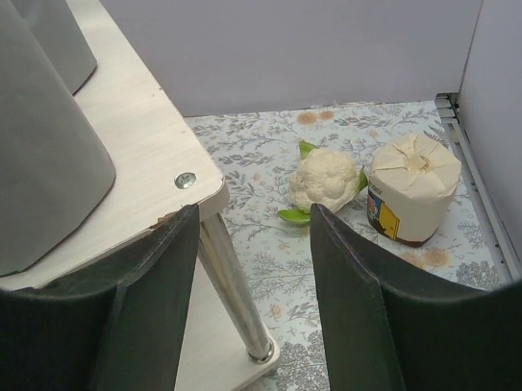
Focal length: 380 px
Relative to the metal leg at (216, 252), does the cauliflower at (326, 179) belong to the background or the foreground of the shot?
the background
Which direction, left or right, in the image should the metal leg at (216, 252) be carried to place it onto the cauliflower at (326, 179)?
right
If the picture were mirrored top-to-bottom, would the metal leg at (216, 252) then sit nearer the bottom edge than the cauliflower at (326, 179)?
no
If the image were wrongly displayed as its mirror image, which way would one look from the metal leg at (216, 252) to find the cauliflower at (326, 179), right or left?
left
